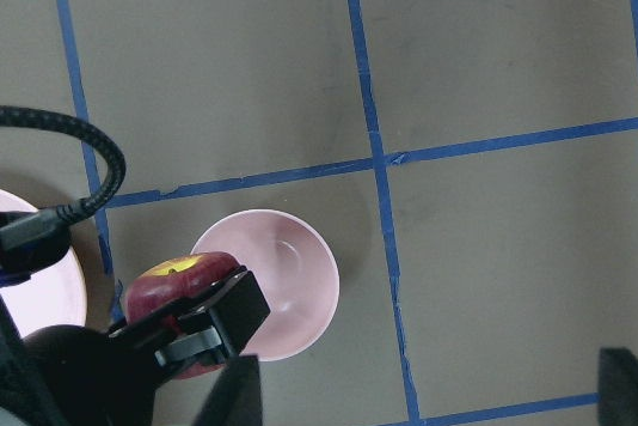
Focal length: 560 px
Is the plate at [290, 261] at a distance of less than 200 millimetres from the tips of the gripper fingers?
no
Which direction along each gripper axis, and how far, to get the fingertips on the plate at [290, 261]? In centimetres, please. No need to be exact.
10 centimetres left, then 6 centimetres down, then 31 centimetres forward
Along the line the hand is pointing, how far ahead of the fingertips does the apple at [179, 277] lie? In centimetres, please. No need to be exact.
16 centimetres
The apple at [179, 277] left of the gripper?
yes
